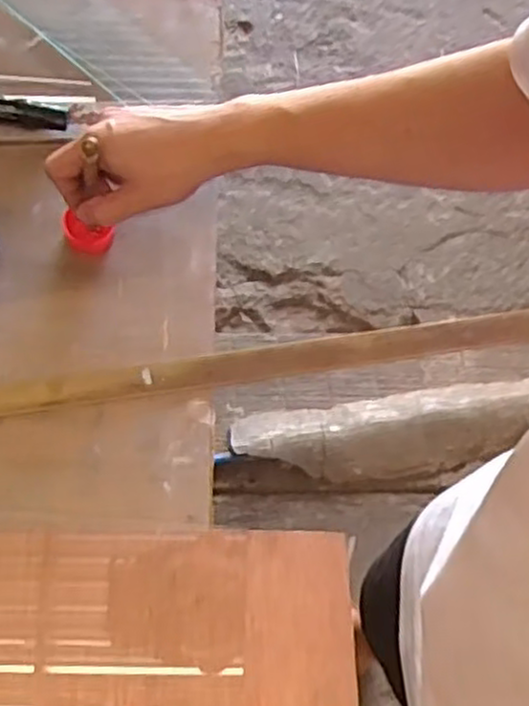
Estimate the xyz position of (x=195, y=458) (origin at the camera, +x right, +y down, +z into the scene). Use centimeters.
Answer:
(-5.0, 7.5, 53.7)

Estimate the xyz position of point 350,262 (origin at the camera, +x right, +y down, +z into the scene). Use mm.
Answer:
(168, -182, 1486)

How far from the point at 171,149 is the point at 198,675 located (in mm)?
352

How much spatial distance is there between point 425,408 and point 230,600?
923 millimetres

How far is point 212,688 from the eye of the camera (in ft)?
1.681

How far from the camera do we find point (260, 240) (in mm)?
1477

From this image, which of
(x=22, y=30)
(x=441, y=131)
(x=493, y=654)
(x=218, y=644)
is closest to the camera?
(x=493, y=654)

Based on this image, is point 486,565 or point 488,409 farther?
point 488,409

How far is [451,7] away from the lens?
1736 mm

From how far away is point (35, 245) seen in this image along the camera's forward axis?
576 millimetres

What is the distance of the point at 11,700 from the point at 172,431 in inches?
8.17

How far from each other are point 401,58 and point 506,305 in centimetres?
62.5

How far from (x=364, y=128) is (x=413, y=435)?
97.5cm

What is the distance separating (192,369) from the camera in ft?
1.832

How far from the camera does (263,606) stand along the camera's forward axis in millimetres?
510

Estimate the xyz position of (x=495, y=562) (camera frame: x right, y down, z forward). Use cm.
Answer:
(10.9, 9.9, 37.5)

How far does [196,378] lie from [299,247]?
0.976 metres

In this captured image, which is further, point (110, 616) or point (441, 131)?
point (110, 616)

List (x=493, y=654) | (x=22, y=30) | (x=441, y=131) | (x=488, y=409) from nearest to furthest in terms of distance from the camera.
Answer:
(x=493, y=654)
(x=441, y=131)
(x=22, y=30)
(x=488, y=409)

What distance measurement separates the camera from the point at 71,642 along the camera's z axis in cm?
51.5

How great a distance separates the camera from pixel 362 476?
4.325 ft

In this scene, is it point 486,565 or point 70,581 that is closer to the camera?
point 486,565

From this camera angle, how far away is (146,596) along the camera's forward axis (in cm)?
51.9
